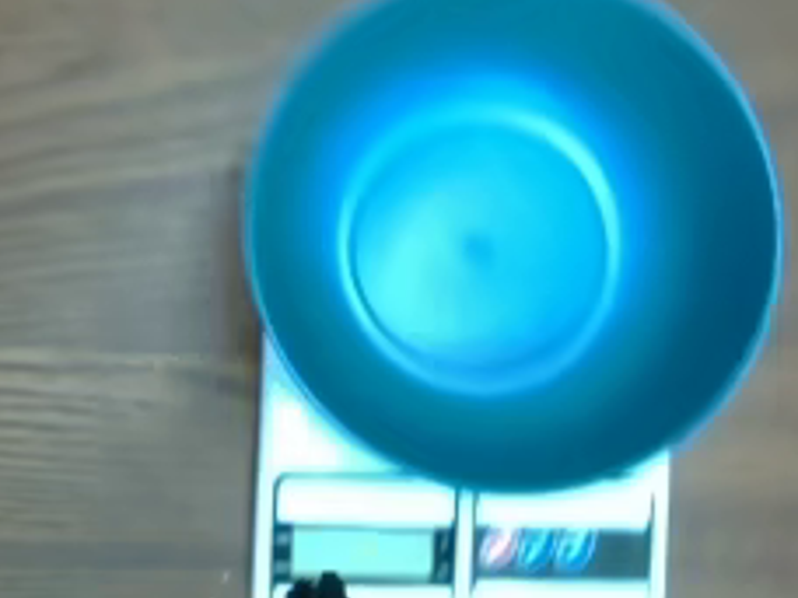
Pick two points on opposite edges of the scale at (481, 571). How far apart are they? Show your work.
Physical size ≈ 15.9 cm
Opposite edges: (256, 473), (664, 585)
Size in pixels = sqrt((664 - 256)^2 + (585 - 473)^2) = 423 px
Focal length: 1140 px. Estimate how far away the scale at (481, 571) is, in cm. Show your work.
Depth = focal length * physical size / size in pixels = 1140 * 15.9 / 423 = 42.9 cm
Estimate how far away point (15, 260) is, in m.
0.440
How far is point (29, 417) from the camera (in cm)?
43.3
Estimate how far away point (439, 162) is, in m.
0.421
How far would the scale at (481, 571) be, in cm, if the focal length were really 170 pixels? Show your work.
Depth = focal length * physical size / size in pixels = 170 * 15.9 / 423 = 6.4 cm
